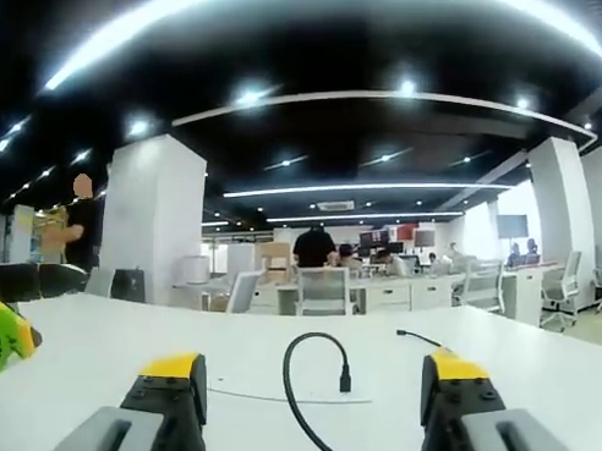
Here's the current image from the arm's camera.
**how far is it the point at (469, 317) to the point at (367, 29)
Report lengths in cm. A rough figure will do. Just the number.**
246

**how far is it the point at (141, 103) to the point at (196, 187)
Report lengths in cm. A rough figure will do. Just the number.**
145

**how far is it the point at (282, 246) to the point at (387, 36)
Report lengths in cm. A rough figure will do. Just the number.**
269

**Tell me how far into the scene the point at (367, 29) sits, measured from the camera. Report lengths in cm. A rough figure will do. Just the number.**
186

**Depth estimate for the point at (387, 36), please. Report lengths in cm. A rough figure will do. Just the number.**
190

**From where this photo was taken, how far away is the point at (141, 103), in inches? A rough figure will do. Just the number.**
105

